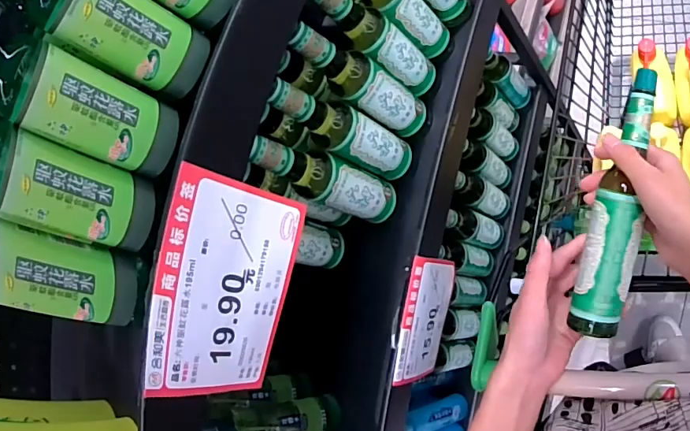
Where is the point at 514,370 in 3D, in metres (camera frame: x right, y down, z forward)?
(0.135, 0.134, 0.378)

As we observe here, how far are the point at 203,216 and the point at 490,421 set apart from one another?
0.28 metres

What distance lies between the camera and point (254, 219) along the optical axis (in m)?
0.32

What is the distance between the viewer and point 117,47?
0.26 meters

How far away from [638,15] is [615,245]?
77.1cm

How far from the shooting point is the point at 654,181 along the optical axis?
315 millimetres

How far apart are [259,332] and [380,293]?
8.98 inches

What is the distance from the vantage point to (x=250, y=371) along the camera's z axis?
338 mm

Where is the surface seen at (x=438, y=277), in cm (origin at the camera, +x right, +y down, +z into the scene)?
(10.3, 7.0, 53.3)

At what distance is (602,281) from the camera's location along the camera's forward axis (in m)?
0.36

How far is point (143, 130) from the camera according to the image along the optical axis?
0.925 ft

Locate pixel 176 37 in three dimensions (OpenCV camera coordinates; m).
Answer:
(-0.115, -0.105, 0.284)

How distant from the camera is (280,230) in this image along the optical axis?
33.5 centimetres

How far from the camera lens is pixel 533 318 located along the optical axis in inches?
14.66

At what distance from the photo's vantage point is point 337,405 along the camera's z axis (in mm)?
565
